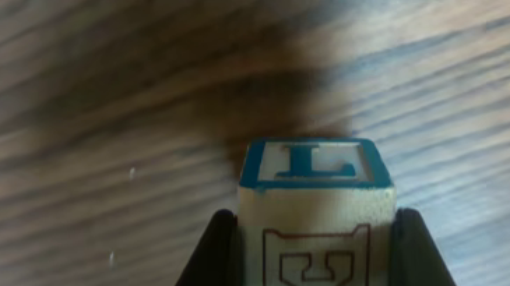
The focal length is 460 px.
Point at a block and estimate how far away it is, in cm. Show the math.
Pixel: (317, 201)
Endpoints: (241, 232), (389, 232)
Span in the image = 389 - 241 = 148 px
Real span: about 2.7 cm
Distance = focal length * real span / span in the image = 460 * 2.7 / 148 = 8.4 cm
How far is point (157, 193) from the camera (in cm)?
12.4
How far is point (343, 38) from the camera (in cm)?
11.7
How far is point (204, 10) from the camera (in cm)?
11.3
